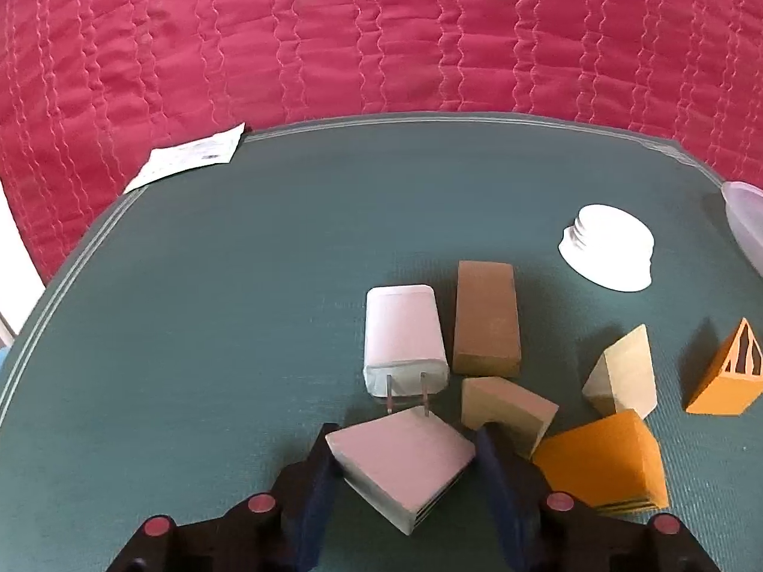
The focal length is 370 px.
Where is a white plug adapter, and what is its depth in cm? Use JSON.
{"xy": [404, 343], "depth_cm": 13.6}
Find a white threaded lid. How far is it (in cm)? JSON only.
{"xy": [607, 250], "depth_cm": 18.1}
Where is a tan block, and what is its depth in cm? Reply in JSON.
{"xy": [508, 409], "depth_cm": 11.2}
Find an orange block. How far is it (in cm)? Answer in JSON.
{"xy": [604, 463], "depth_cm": 10.3}
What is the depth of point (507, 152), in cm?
31.4
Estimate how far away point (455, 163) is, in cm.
29.3
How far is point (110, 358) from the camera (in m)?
0.155
